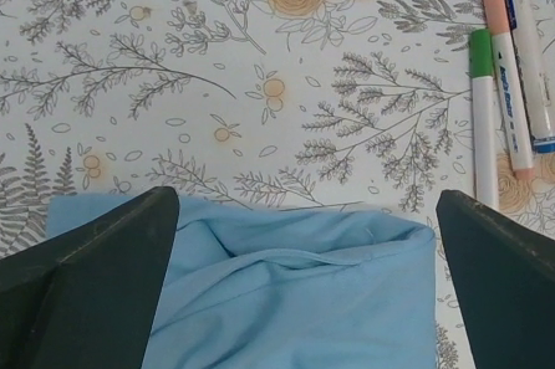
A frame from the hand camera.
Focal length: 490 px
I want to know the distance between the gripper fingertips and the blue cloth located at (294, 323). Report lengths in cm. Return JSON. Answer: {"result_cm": 14.1}
